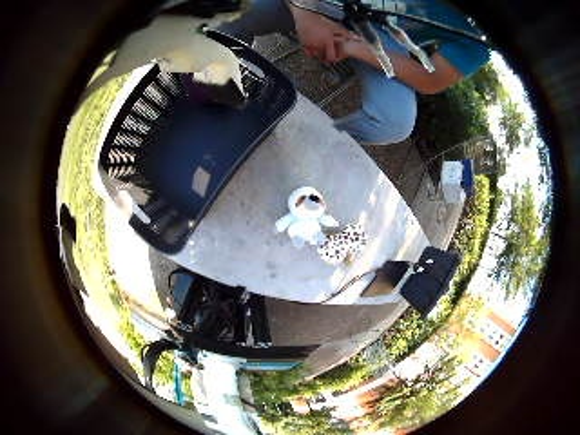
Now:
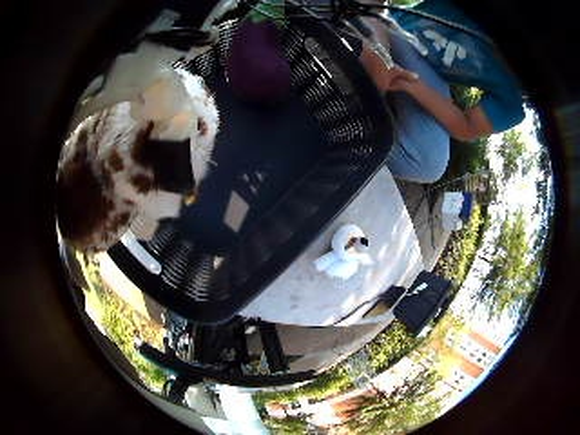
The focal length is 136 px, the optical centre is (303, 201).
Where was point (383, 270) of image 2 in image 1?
[371, 242]
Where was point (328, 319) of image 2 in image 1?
[320, 295]
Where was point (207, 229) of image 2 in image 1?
[187, 200]
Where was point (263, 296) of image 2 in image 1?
[241, 262]
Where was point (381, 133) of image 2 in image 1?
[290, 95]
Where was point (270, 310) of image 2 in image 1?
[252, 280]
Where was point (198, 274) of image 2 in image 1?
[176, 229]
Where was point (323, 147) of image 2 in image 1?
[267, 123]
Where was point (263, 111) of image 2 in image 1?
[216, 108]
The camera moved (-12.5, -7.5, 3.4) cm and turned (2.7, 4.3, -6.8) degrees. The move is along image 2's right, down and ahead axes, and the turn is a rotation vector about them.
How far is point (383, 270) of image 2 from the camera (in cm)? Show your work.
In image 1: (371, 242)
Lens distortion: too large to triangulate
Estimated depth ≈ 47.9 cm
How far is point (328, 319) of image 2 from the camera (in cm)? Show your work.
In image 1: (320, 295)
Lens distortion: too large to triangulate
Estimated depth ≈ 44.3 cm
